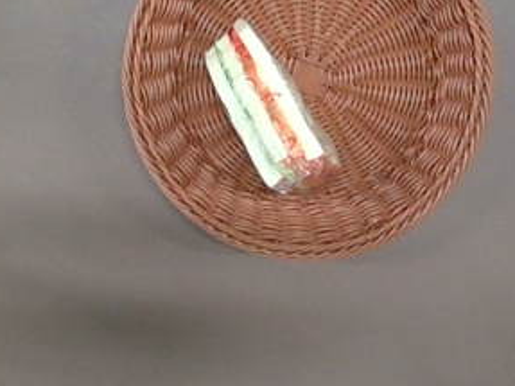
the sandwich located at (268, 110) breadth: 5.5cm
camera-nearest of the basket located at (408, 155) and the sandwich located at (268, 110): The sandwich
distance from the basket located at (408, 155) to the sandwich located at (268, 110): 15.0cm
